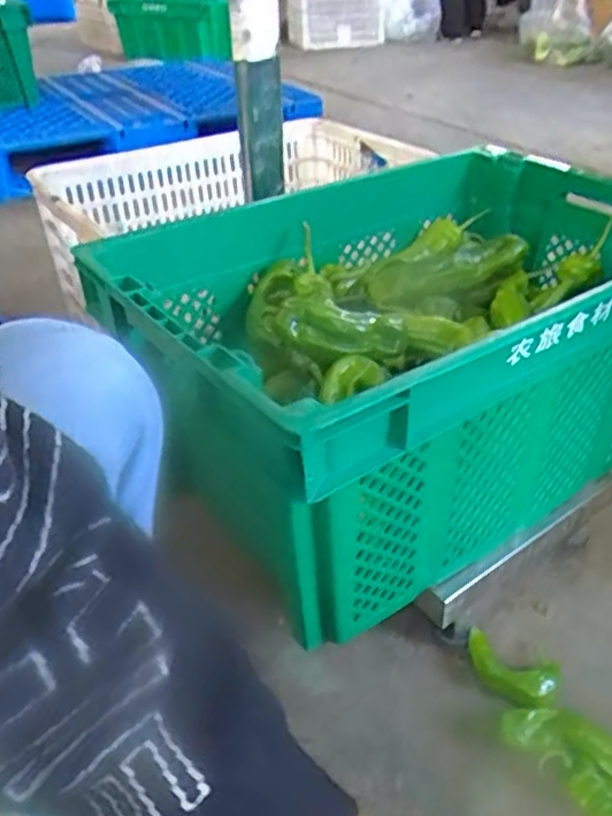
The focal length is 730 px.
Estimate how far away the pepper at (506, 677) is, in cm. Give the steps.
Edges: (466, 646), (557, 687)
Physical size ≈ 10.6 cm
Apparent size = √((557 − 466)² + (687 − 646)²) = 100 px
Depth = focal length × physical size ÷ apparent size = 730 × 10.6 ÷ 100 = 77.4 cm
